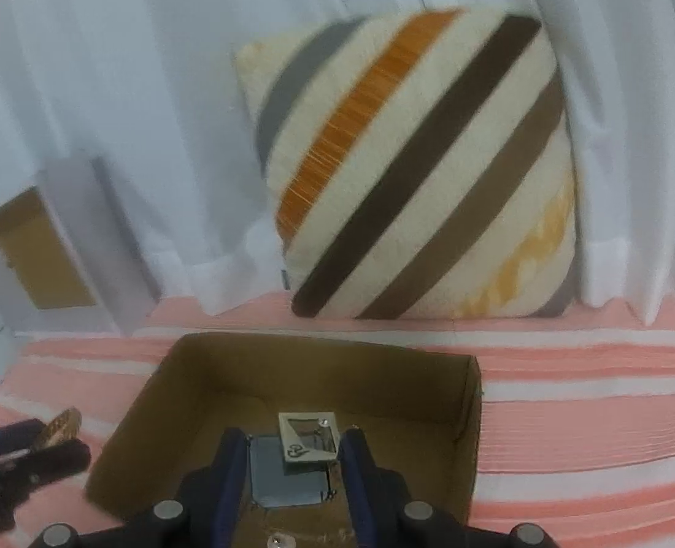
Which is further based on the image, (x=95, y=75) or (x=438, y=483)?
(x=95, y=75)

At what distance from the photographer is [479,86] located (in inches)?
13.93

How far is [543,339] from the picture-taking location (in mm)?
401

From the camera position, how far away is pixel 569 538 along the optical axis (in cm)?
20.3

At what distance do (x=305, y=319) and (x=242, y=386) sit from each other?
157 millimetres

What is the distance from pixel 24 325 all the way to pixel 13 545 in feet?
2.101

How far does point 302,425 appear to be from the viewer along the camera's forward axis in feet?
0.398

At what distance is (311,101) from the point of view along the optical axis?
1.294 feet

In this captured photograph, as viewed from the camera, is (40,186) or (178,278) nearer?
(40,186)

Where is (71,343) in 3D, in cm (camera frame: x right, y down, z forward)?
(-50.0, 11.5, 57.3)

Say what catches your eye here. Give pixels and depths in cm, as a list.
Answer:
- dangling pearl [281, 545]: 24.1 cm

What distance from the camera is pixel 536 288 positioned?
406 mm

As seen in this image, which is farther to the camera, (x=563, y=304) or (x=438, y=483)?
(x=563, y=304)

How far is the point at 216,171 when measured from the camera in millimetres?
472

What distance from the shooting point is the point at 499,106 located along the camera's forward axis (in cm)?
35.6

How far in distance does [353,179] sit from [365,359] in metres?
0.200

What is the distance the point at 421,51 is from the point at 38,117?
0.626 metres

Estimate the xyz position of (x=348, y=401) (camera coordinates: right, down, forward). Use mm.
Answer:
(12, 120, 342)
